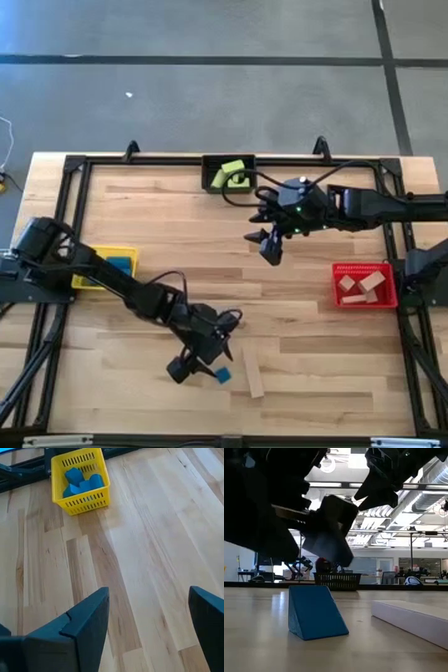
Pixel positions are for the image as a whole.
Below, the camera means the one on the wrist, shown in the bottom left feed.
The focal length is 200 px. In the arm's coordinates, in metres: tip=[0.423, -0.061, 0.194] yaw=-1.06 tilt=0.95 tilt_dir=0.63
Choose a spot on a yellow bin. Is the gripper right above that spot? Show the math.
Yellow bin: pixel (79, 481)
Going straight down, the gripper lands at: (164, 653)
Gap right in the picture ≈ -0.161 m
Gap up in the picture ≈ 0.359 m
Picture right, in the arm's axes = (cos(yaw), sin(yaw)) = (cos(-1.06), sin(-1.06)) = (0.489, -0.872)
Picture up, in the arm's axes = (-sin(yaw), cos(yaw)) = (0.872, 0.489)
Move = gap right * picture right + gap up * picture up = -0.161 * (0.489, -0.872) + 0.359 * (0.872, 0.489) = (0.234, 0.316) m
Target = tip + move = (0.423, -0.061) + (0.234, 0.316) = (0.657, 0.255) m
Length of the move = sqrt(0.234^2 + 0.316^2) = 0.393 m
Lined up (within 0.02 m)? 0.393 >= 0.02, so no
